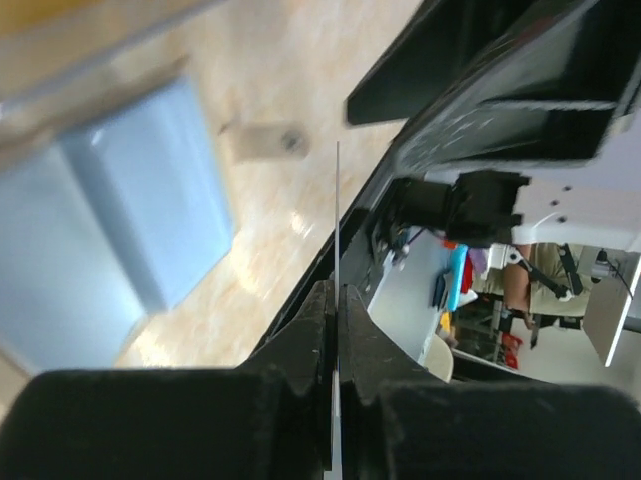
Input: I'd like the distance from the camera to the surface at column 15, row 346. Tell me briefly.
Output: The surface at column 15, row 346 appears at a camera distance of 6.6 inches.
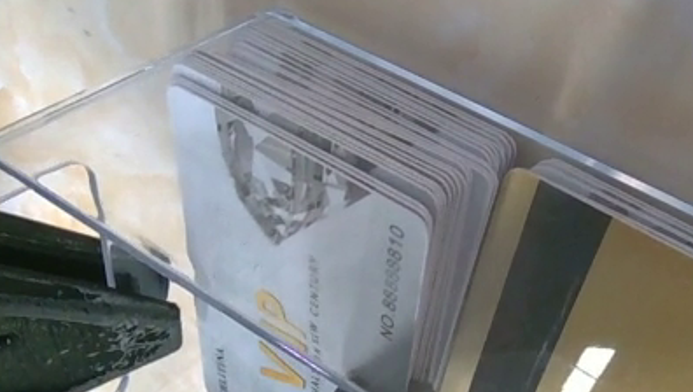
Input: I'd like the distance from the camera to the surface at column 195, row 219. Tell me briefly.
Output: The surface at column 195, row 219 appears at a camera distance of 5.6 inches.
